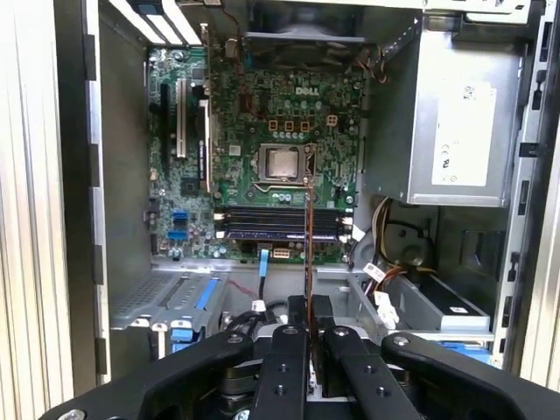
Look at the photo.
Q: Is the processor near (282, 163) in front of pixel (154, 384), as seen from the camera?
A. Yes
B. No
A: B
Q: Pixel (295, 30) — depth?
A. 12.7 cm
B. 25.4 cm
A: B
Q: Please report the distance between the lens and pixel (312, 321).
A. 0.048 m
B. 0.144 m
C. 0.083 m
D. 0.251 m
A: B
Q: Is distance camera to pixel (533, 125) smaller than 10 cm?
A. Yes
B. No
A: B
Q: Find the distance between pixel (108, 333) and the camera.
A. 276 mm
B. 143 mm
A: A
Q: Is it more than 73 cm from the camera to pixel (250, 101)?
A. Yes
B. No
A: B
